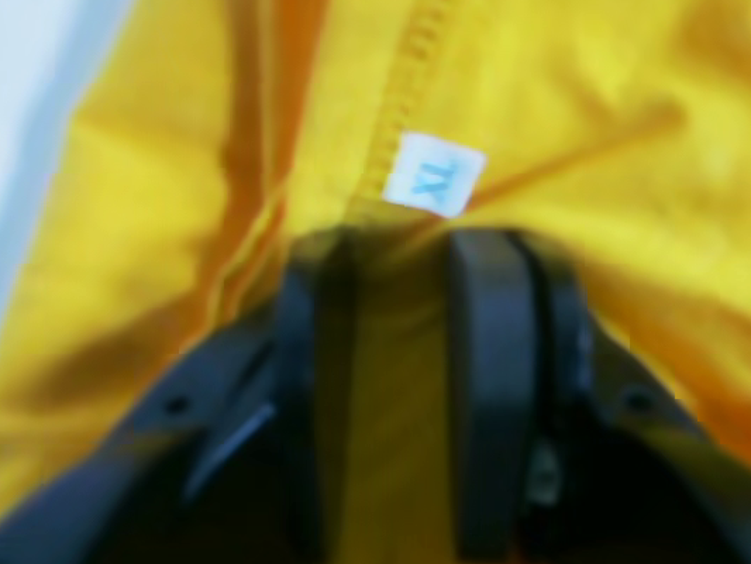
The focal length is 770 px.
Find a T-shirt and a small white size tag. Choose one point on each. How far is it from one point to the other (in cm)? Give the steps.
T-shirt: pixel (657, 66), depth ~ 11.9 cm
Small white size tag: pixel (434, 174), depth ~ 11.0 cm
Gap across the image ~ 3.9 cm
Depth gap = 11.9 - 11.0 = 0.9 cm
Straight-line distance = sqrt(gap across the image**2 + depth gap**2) = sqrt(3.9**2 + 0.9**2) = 4.0 cm
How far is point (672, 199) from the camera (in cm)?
11.8
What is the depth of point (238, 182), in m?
0.105
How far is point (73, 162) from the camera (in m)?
0.101
